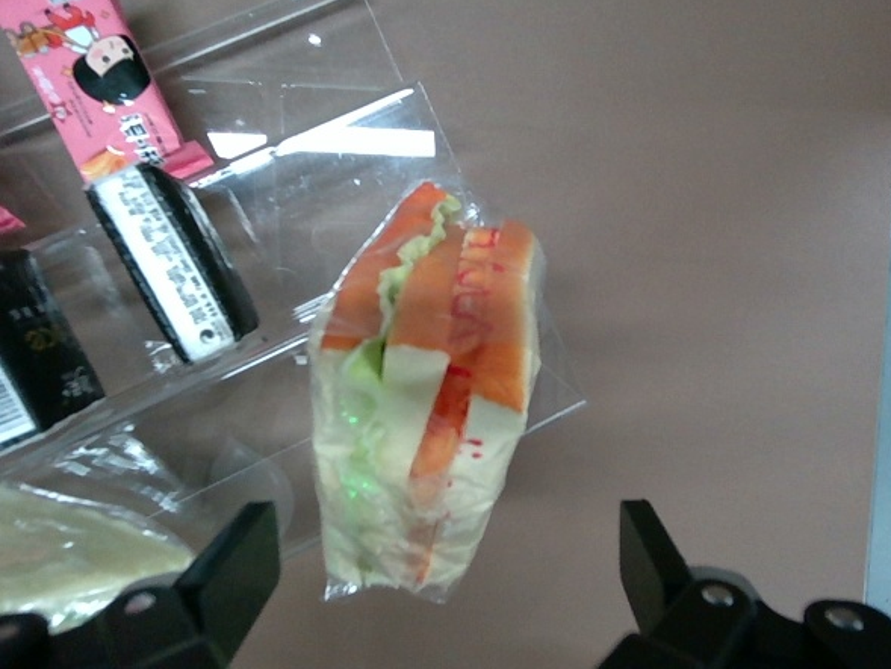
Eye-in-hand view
Only counting the approach direction, the wedge at (x=59, y=556) is forward of the fingertip plane by 0.021 m.
To aim directly at the orange pack at (x=431, y=397), the end effector must shift, in its own camera frame, up.
The sideways and vertical offset from the gripper's axis to the wedge at (x=59, y=556) is 0.125 m left and 0.027 m down.
The left/right displacement of the orange pack at (x=431, y=397) relative to the tool tip is 0.005 m left.
